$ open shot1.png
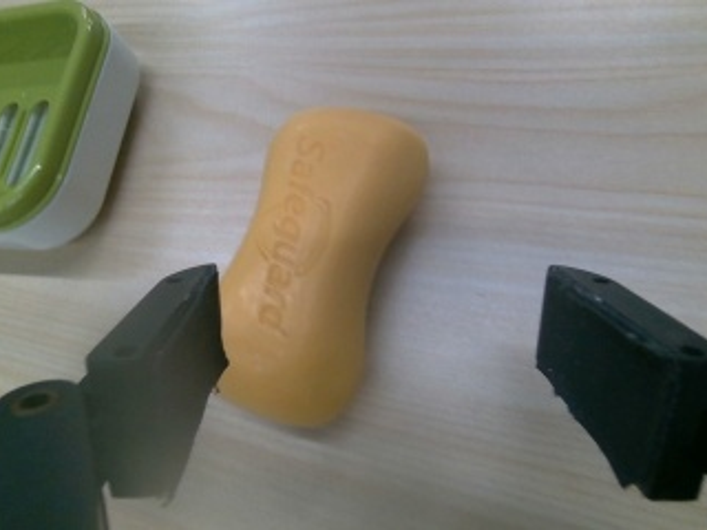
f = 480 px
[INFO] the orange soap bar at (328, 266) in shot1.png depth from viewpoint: 0.126 m
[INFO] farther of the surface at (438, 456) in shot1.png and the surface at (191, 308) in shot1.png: The surface at (438, 456) in shot1.png
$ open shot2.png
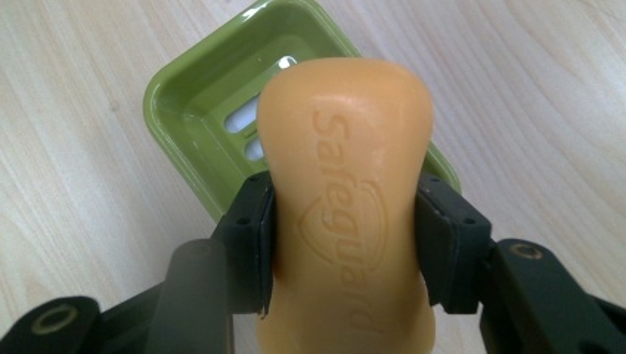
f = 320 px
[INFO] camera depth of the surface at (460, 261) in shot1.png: 0.149 m
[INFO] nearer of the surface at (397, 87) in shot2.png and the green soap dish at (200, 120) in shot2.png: The surface at (397, 87) in shot2.png
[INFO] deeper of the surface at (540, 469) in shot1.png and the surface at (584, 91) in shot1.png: The surface at (584, 91) in shot1.png
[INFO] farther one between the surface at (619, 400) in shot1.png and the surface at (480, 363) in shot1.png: The surface at (480, 363) in shot1.png
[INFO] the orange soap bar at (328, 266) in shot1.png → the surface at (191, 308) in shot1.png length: 0.050 m
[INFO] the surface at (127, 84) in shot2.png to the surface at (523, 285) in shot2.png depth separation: 0.117 m
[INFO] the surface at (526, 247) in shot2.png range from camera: 0.067 m
